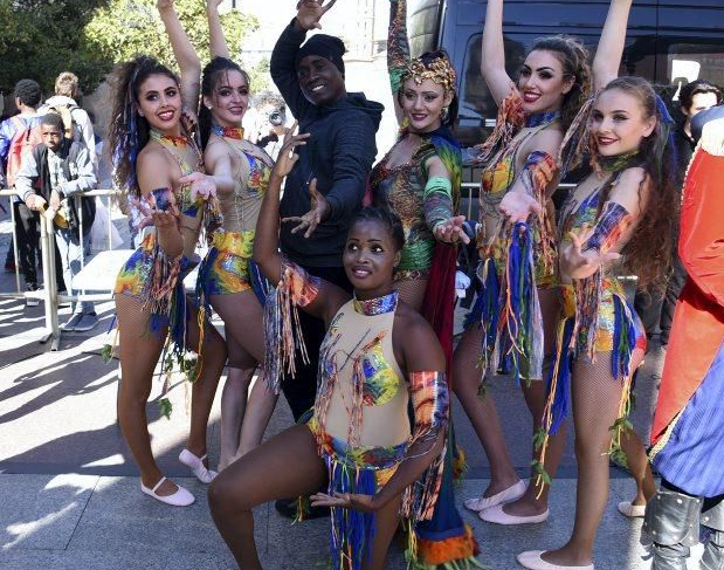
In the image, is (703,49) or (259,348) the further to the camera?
(703,49)

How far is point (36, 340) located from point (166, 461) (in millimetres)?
2358

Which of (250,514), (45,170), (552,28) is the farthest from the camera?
(552,28)

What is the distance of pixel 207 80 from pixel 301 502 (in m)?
1.73

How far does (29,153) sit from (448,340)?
415 centimetres

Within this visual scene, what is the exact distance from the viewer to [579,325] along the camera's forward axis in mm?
2690

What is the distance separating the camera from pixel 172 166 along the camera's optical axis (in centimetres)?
293

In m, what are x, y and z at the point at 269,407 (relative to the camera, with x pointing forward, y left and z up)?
(3.15, 0.38, -0.50)

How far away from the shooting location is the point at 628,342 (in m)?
2.67

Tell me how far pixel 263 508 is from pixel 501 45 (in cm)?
219

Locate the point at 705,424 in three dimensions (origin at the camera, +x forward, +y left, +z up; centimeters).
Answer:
(248, -110, -45)

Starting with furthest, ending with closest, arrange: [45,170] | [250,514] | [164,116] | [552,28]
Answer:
[552,28] > [45,170] > [164,116] > [250,514]

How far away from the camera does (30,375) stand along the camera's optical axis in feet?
16.2

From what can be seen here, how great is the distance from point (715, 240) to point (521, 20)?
17.0 ft

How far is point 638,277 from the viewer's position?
9.26 ft

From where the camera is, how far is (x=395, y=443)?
254 cm

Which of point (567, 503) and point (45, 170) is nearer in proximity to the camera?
point (567, 503)

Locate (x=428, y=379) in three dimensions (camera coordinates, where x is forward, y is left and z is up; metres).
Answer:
(2.41, -0.21, -0.30)

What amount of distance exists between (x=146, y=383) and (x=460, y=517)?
1.36m

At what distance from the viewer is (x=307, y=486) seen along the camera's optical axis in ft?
8.39

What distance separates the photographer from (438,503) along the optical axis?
9.10 feet

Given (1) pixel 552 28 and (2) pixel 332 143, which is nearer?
(2) pixel 332 143

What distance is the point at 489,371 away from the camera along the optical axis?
9.62 feet
